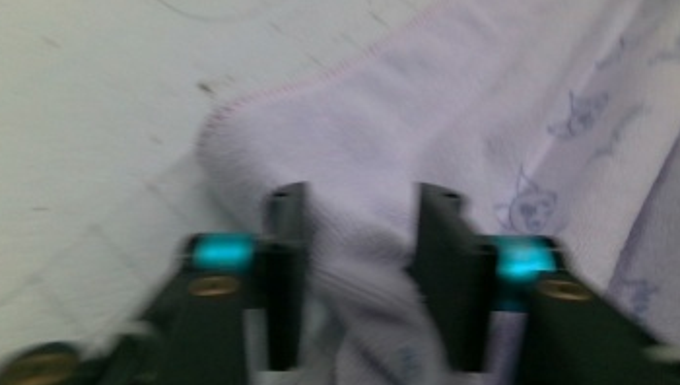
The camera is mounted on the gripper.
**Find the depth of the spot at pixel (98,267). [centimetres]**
11.0 centimetres

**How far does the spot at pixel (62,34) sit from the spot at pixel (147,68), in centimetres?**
3.2 centimetres

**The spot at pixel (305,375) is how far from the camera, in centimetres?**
9.0 centimetres

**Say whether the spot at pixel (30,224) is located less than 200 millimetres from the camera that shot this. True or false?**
true

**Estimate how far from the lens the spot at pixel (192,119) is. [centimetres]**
13.5 centimetres

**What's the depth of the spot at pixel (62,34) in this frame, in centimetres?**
14.1 centimetres

